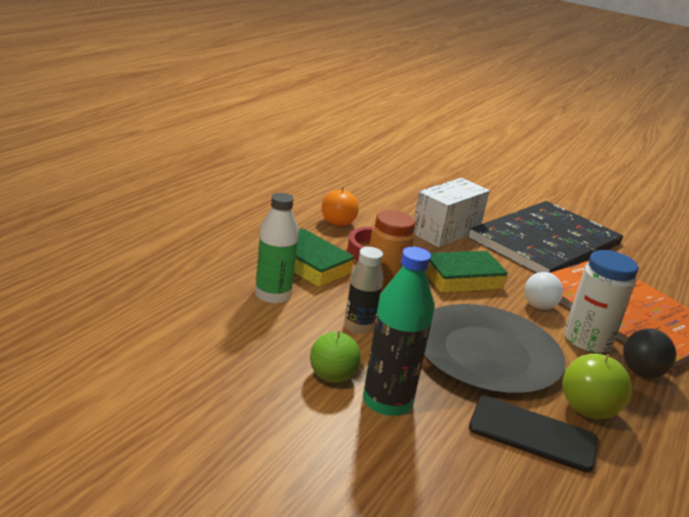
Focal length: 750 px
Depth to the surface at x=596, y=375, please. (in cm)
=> 89
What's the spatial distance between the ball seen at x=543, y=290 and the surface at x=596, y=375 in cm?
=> 24
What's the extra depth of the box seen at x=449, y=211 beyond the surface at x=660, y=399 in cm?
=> 28
